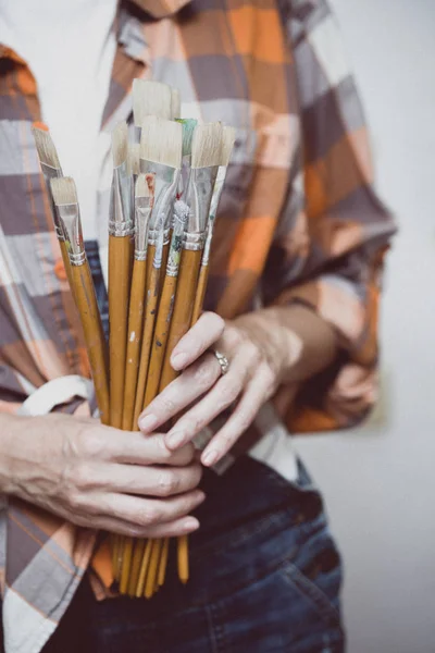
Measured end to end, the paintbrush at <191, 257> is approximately 28 cm.
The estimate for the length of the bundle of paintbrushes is 32 cm.
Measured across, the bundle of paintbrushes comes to 9 cm.
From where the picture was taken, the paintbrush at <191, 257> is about 61 cm away.
